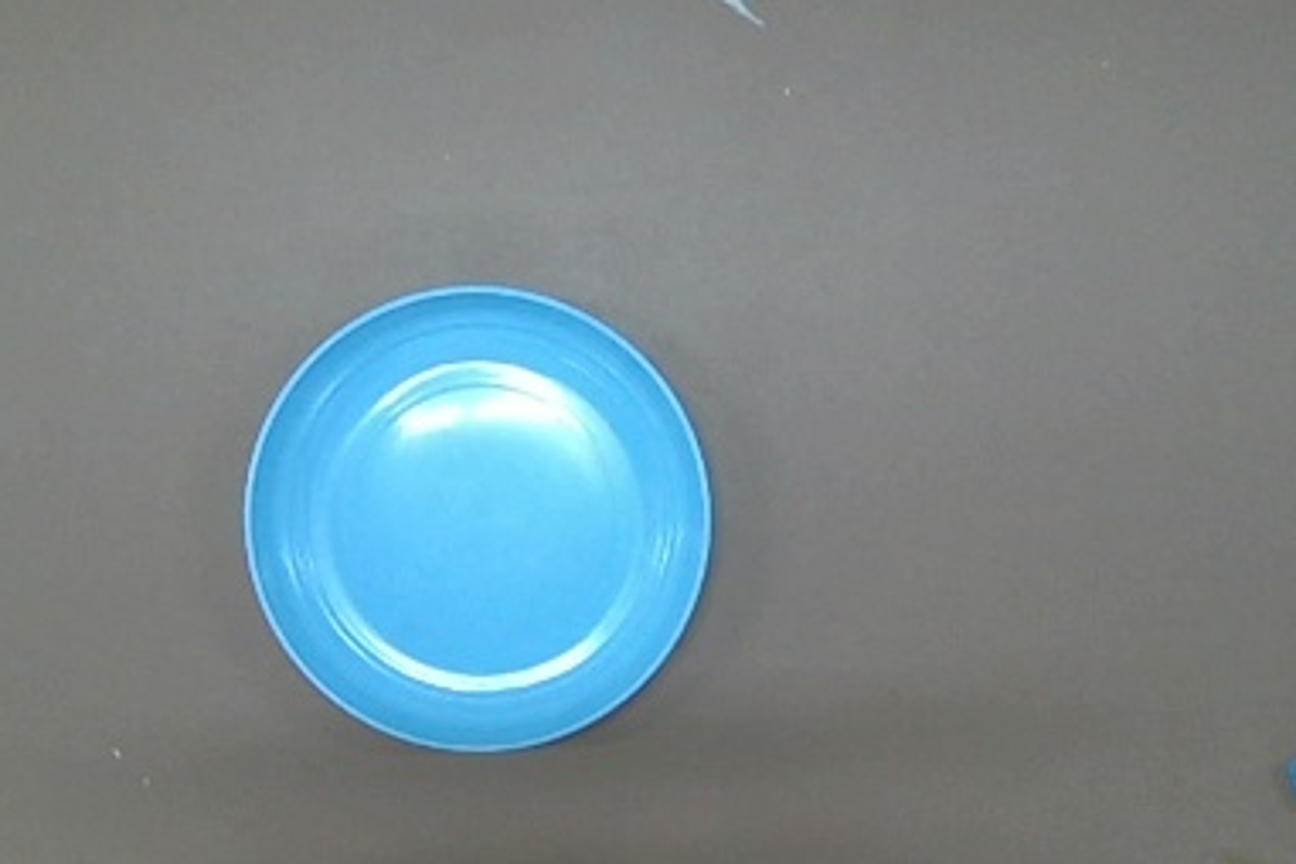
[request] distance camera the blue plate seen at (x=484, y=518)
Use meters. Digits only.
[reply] 0.577
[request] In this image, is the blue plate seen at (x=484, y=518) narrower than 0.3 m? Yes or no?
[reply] yes
